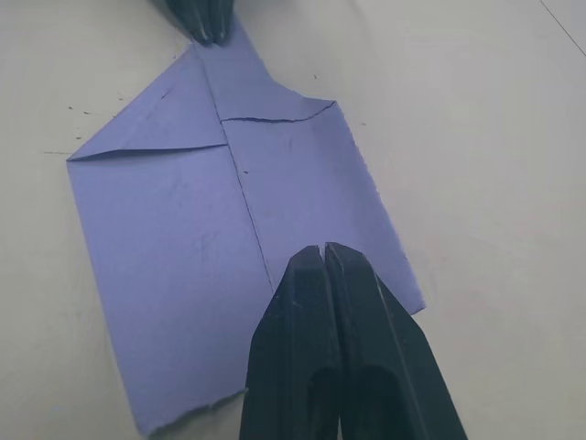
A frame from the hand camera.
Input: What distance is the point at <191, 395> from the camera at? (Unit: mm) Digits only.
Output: 85
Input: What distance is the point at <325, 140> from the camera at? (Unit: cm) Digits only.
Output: 13.7
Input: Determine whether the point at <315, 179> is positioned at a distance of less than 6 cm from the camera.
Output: No.
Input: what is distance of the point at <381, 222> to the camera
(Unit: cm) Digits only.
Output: 12.7
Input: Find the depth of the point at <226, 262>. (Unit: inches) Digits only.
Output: 4.2
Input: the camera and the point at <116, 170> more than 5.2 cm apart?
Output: Yes.
